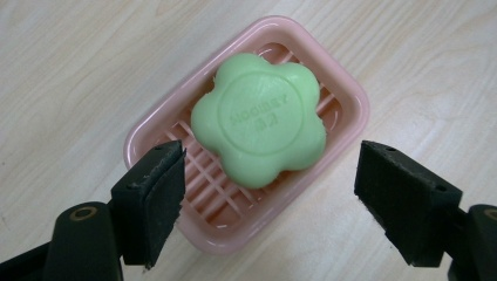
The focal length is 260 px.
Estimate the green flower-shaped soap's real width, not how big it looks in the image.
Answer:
2.4 inches
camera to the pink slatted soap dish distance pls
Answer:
5.6 inches
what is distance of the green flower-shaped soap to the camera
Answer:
4.5 inches
